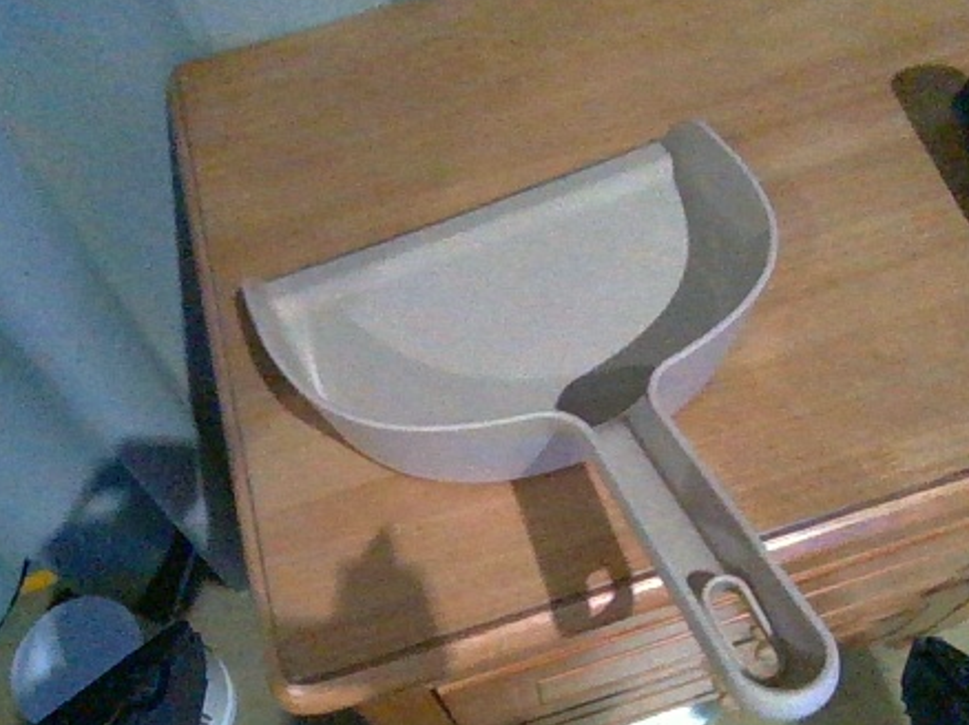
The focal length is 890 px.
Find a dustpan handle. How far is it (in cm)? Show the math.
Location: (704, 547)
Opposite edges: (671, 591), (756, 535)
Size in pixels = √((756 - 671)² + (591 - 535)²) = 102 px
Real size ≈ 3.0 cm
Distance = focal length · real size / size in pixels = 890 · 3.0 / 102 = 26.2 cm
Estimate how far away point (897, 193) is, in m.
0.419
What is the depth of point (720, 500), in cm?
27.1
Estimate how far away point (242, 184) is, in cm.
47.0
